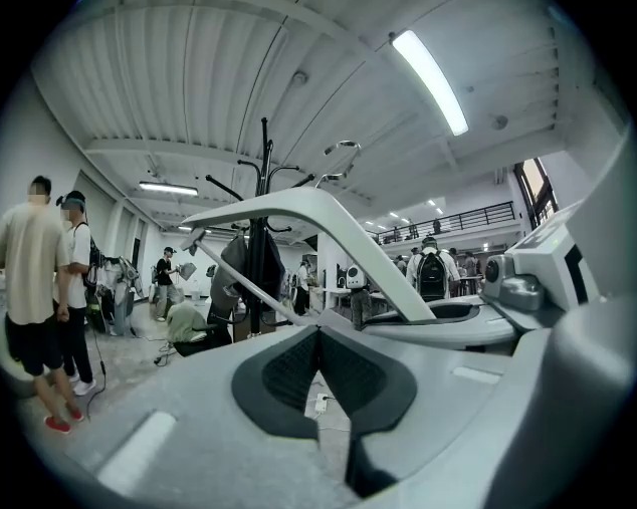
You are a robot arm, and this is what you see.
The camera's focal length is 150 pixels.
What's the z-distance of the spot at pixel (256, 147) from the camera? Answer in a sentence. It's roughly 6 ft from the lens.
Camera-to-spot at pixel (240, 147) range? Tell me briefly. About 6 ft from the camera.
Please verify whether the lens is less than 30 ft from the spot at pixel (339, 274). True or false? true
What distance is the spot at pixel (313, 138) from the camera at? Tell me briefly. Close to 6 ft.
distance from camera to the spot at pixel (380, 227)? Tell me briefly. Looks like 15 ft.
Estimate how far from the lens the spot at pixel (203, 208) is. Tell me briefly. 11 ft from the camera.
